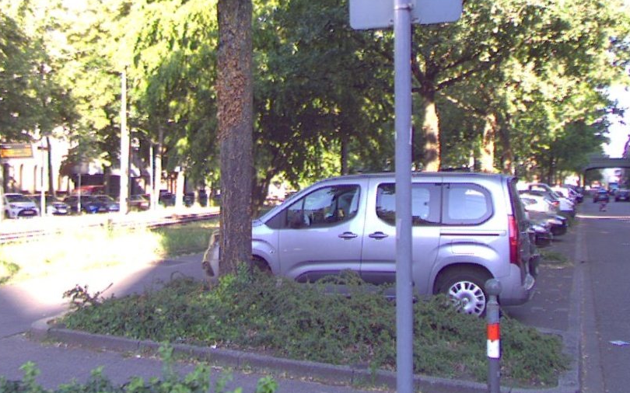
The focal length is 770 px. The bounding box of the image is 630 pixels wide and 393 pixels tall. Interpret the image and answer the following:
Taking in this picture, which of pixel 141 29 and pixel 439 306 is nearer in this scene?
pixel 439 306

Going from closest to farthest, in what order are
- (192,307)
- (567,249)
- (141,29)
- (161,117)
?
(192,307)
(567,249)
(141,29)
(161,117)

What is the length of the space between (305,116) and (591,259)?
10827mm

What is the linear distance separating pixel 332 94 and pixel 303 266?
1401 cm

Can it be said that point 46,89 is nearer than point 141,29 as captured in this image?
No

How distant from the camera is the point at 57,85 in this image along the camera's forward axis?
140 ft

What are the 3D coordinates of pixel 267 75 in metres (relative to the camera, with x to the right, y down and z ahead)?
(-1.26, -2.96, 19.64)

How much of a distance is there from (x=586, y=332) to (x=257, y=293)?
3878mm

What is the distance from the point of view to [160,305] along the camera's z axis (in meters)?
7.36

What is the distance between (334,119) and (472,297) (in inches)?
705

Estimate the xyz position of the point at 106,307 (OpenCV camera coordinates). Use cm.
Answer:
(-208, 107, 749)

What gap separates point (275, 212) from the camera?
10202 millimetres

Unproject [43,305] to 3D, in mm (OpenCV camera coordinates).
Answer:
(-3372, 1309, 9262)

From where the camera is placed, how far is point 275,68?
783 inches

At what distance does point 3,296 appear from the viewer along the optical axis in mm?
9822

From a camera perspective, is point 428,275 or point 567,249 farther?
point 567,249

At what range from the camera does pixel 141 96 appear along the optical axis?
24.0 metres

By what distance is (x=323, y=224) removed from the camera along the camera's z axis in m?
9.94

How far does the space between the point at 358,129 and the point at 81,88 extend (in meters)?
22.7

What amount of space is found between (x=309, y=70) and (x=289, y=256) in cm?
1375

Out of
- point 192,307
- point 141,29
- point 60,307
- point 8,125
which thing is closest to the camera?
point 192,307

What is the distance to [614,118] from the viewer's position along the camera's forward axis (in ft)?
207

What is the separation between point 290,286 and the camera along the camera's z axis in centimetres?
814
